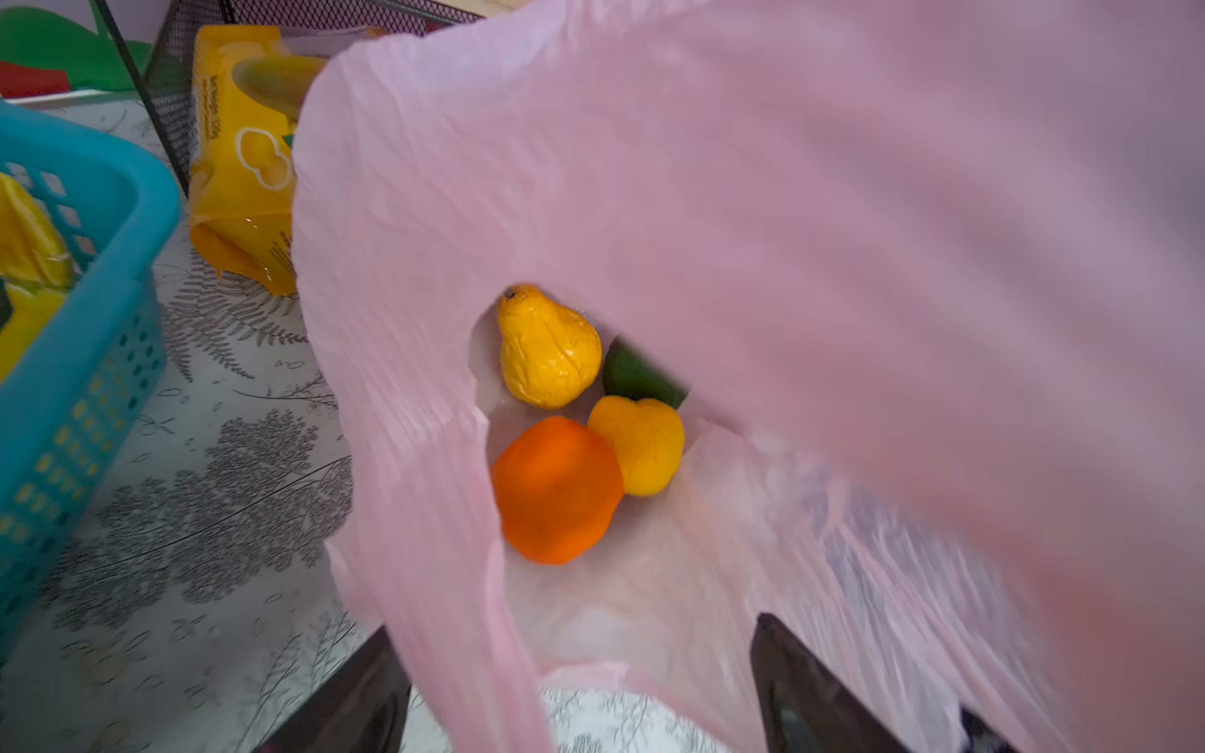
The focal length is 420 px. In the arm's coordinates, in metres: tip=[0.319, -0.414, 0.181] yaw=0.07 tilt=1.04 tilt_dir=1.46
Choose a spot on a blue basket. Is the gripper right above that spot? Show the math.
Blue basket: pixel (98, 170)
Spot straight below the gripper: (491, 658)
Offset right in the image ≈ -0.188 m
Offset up in the image ≈ 0.156 m
Image right, in the arm's axes = (cos(yaw), sin(yaw)) = (cos(0.07), sin(0.07)) = (0.998, 0.070)
Image up, in the arm's axes = (-sin(yaw), cos(yaw)) = (-0.070, 0.998)
Move = offset right × image right + offset up × image up = -0.188 × (0.998, 0.070) + 0.156 × (-0.070, 0.998) = (-0.199, 0.143) m
New position = tip + move = (0.319, -0.414) + (-0.199, 0.143) = (0.120, -0.271) m
Distance to move = √((-0.199)² + 0.143²) = 0.245 m
Lined up (within 0.02 m)? 0.245 ≥ 0.02, so no
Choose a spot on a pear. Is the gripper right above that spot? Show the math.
Pear: pixel (547, 349)
Spot straight below the gripper: (491, 658)
Offset right in the image ≈ 0.007 m
Offset up in the image ≈ 0.139 m
Image right, in the arm's axes = (cos(yaw), sin(yaw)) = (cos(0.07), sin(0.07)) = (0.998, 0.070)
Image up, in the arm's axes = (-sin(yaw), cos(yaw)) = (-0.070, 0.998)
Move = offset right × image right + offset up × image up = 0.007 × (0.998, 0.070) + 0.139 × (-0.070, 0.998) = (-0.003, 0.139) m
New position = tip + move = (0.319, -0.414) + (-0.003, 0.139) = (0.316, -0.275) m
Distance to move = √((-0.003)² + 0.139²) = 0.139 m
Lined up (within 0.02 m)? 0.139 ≥ 0.02, so no
